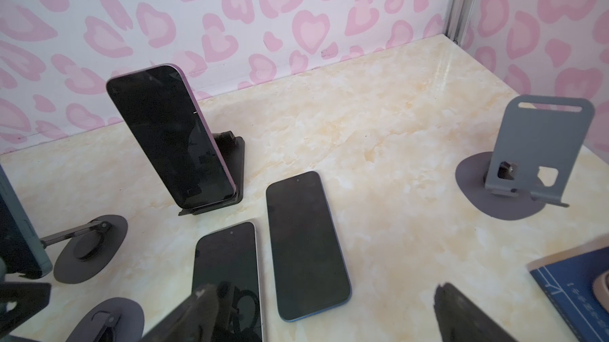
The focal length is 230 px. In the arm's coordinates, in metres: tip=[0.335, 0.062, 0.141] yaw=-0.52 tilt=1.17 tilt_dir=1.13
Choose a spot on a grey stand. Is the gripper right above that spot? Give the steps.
Grey stand: pixel (541, 135)
Spot straight below the gripper: (349, 335)
Offset right in the image ≈ 0.179 m
Offset up in the image ≈ 0.121 m
Image right, in the arm's axes = (cos(yaw), sin(yaw)) = (cos(-0.52), sin(-0.52)) = (0.868, -0.497)
Image up, in the arm's axes = (-sin(yaw), cos(yaw)) = (0.497, 0.868)
Move = offset right × image right + offset up × image up = 0.179 × (0.868, -0.497) + 0.121 × (0.497, 0.868) = (0.216, 0.016) m
New position = tip + move = (0.335, 0.062) + (0.216, 0.016) = (0.551, 0.078) m
Distance to move = √(0.216² + 0.016²) = 0.217 m
Lined up (within 0.02 m)? 0.217 ≥ 0.02, so no
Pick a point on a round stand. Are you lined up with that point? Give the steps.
Round stand: pixel (89, 250)
Spot straight below the gripper: (349, 335)
Offset right in the image ≈ -0.312 m
Offset up in the image ≈ 0.086 m
Image right, in the arm's axes = (cos(yaw), sin(yaw)) = (cos(-0.52), sin(-0.52)) = (0.868, -0.497)
Image up, in the arm's axes = (-sin(yaw), cos(yaw)) = (0.497, 0.868)
Move = offset right × image right + offset up × image up = -0.312 × (0.868, -0.497) + 0.086 × (0.497, 0.868) = (-0.228, 0.230) m
New position = tip + move = (0.335, 0.062) + (-0.228, 0.230) = (0.107, 0.292) m
Distance to move = √((-0.228)² + 0.230²) = 0.324 m
Lined up (within 0.02 m)? 0.324 ≥ 0.02, so no
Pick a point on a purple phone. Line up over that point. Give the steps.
Purple phone: pixel (154, 101)
Spot straight below the gripper: (349, 335)
Offset right in the image ≈ -0.165 m
Offset up in the image ≈ 0.167 m
Image right, in the arm's axes = (cos(yaw), sin(yaw)) = (cos(-0.52), sin(-0.52)) = (0.868, -0.497)
Image up, in the arm's axes = (-sin(yaw), cos(yaw)) = (0.497, 0.868)
Move = offset right × image right + offset up × image up = -0.165 × (0.868, -0.497) + 0.167 × (0.497, 0.868) = (-0.060, 0.227) m
New position = tip + move = (0.335, 0.062) + (-0.060, 0.227) = (0.275, 0.289) m
Distance to move = √((-0.060)² + 0.227²) = 0.235 m
Lined up before moving (within 0.02 m)? 0.235 ≥ 0.02, so no
